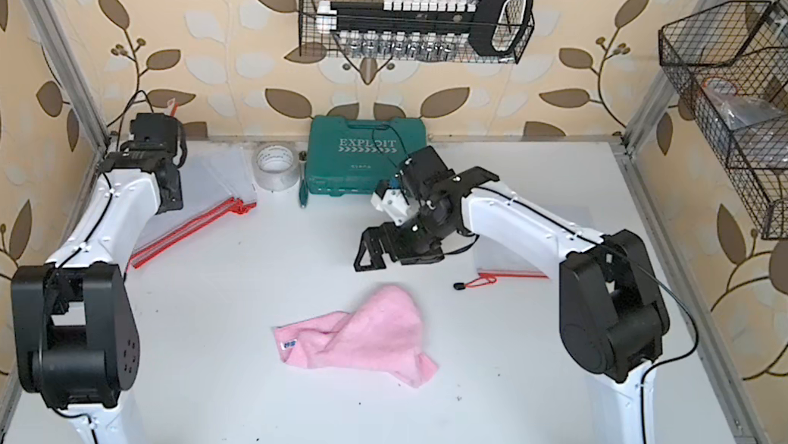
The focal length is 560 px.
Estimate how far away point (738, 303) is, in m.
0.962
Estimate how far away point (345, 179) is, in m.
1.092
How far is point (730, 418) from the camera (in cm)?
87.2
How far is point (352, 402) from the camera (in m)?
0.874
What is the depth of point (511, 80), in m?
1.140
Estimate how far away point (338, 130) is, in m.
1.186
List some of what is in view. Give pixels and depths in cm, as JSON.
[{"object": "clear tape roll", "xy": [276, 167], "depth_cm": 116.8}, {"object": "clear plastic bag in basket", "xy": [764, 135], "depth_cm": 71.3}, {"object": "black socket holder rail", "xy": [402, 24], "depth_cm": 86.0}]
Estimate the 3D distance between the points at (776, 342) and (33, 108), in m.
1.311
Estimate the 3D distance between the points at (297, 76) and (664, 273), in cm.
79.0
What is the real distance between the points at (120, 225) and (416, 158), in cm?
42.3
